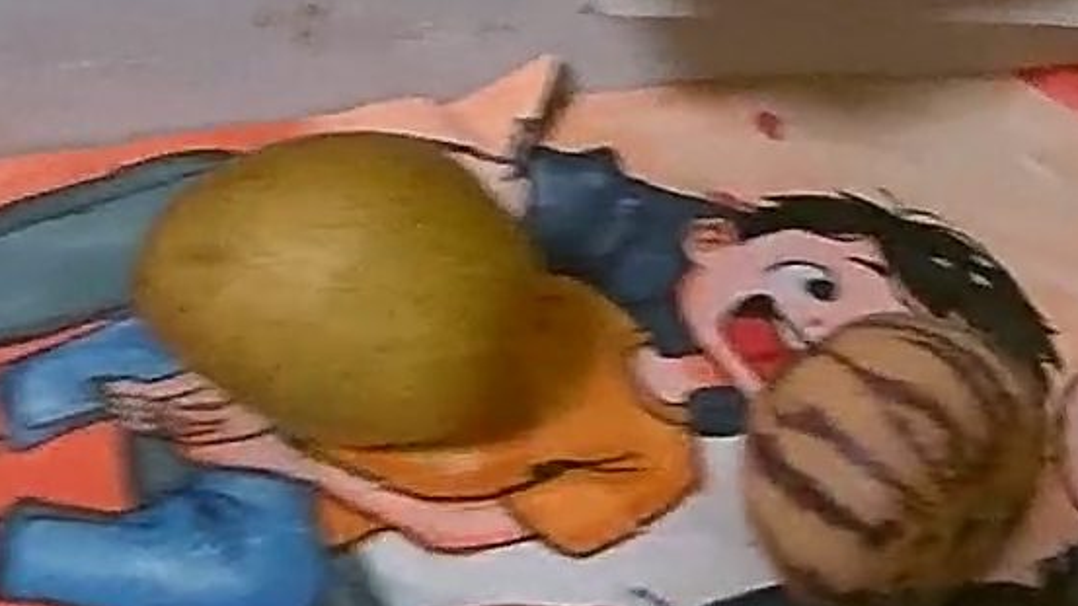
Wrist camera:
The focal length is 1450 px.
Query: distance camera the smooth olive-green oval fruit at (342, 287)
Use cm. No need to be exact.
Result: 23
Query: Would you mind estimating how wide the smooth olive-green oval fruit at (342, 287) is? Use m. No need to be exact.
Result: 0.07
